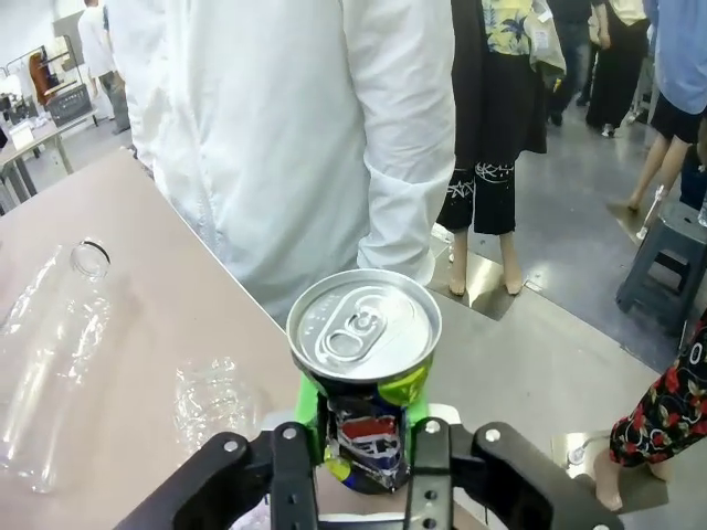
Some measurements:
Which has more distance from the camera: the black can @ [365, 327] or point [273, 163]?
From the camera's viewpoint, the farther of point [273, 163] and the black can @ [365, 327] is point [273, 163].

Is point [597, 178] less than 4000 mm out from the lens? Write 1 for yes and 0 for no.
1

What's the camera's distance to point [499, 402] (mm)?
Measured from the camera, point [499, 402] is 1130 mm away.

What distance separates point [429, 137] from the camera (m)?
Relative to the camera, point [429, 137] sits at a depth of 0.36 m.

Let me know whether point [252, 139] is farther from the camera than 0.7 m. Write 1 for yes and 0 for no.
0

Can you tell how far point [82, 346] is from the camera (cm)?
The camera is separated from point [82, 346] by 29 cm.

